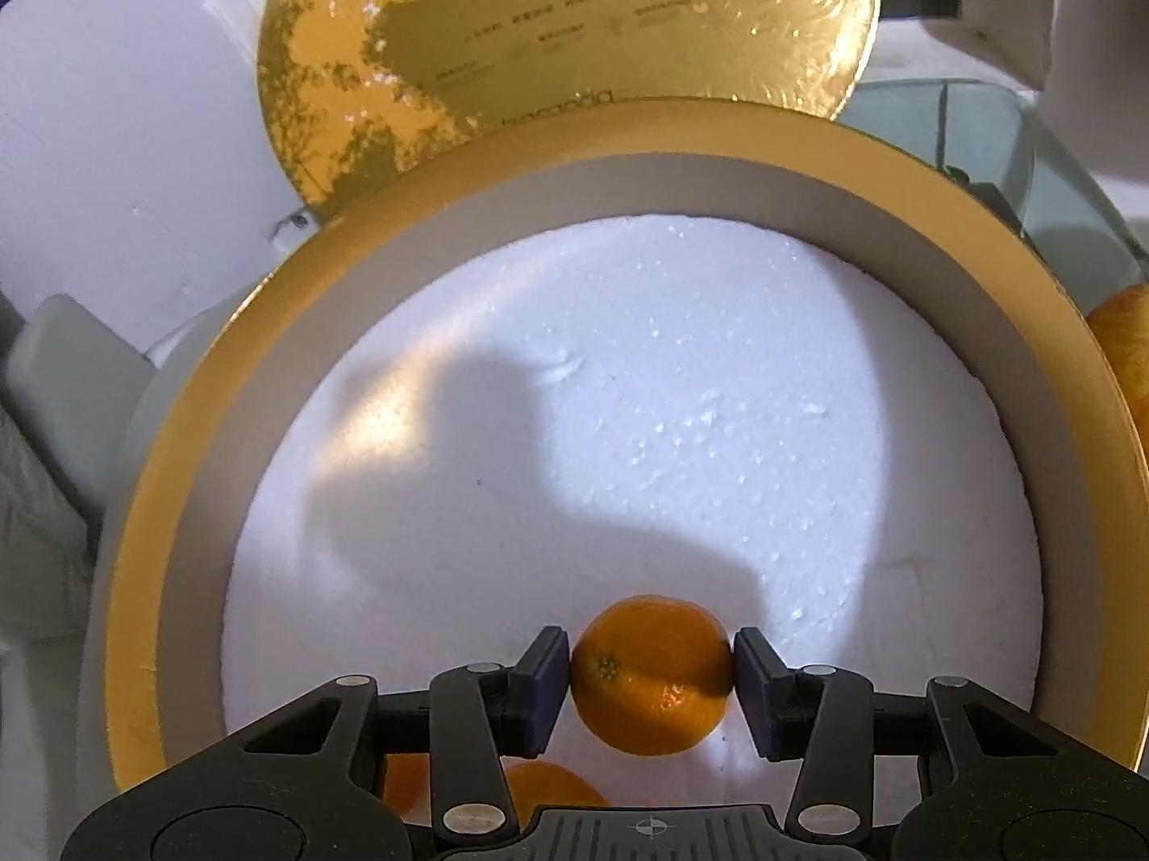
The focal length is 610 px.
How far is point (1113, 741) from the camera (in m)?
0.093
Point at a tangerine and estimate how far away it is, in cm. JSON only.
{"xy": [651, 671], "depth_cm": 12.7}
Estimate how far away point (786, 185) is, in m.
0.212
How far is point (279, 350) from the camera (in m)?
0.253
